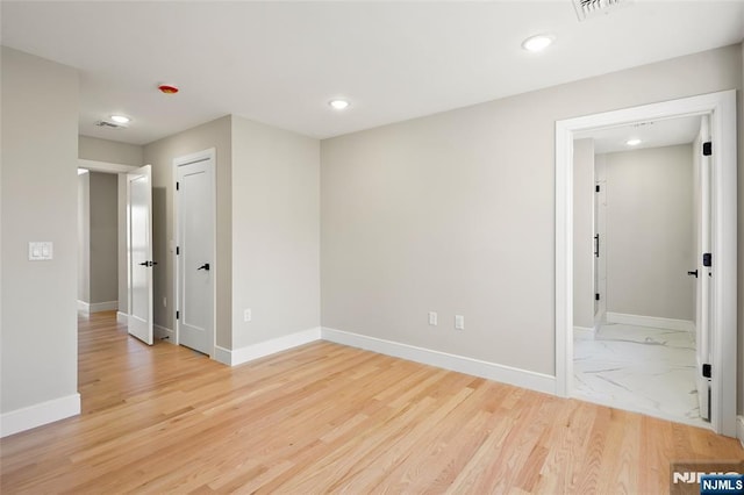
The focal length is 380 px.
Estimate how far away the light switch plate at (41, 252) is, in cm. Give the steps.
Endpoints: (28, 251), (53, 251)
Physical size ≈ 17.3 cm
Size in the image = 53 − 28 = 25 px
Distance from the camera = focal length × physical size / size in the image = 380 × 17.3 / 25 = 263.0 cm
